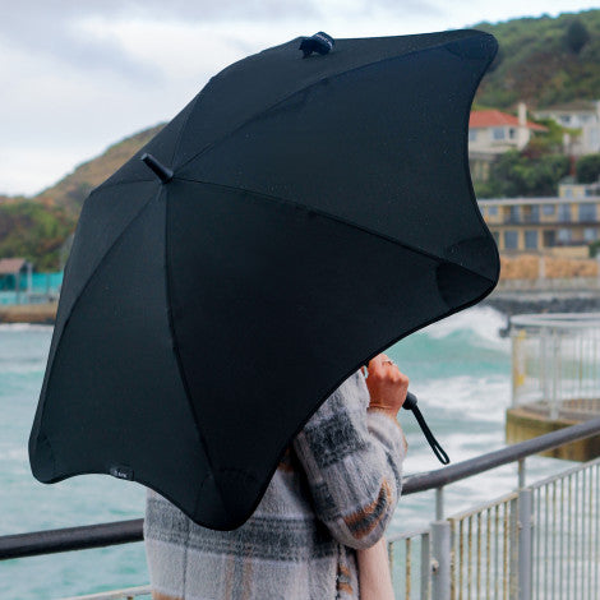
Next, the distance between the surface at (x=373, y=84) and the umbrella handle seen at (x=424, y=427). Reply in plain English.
Somewhere around 62 centimetres.
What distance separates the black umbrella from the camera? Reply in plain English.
That's 239 centimetres.
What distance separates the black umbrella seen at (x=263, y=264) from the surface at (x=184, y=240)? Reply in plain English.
Somewhere around 13 centimetres.
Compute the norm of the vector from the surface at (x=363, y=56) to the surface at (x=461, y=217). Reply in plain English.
Close to 33 centimetres.
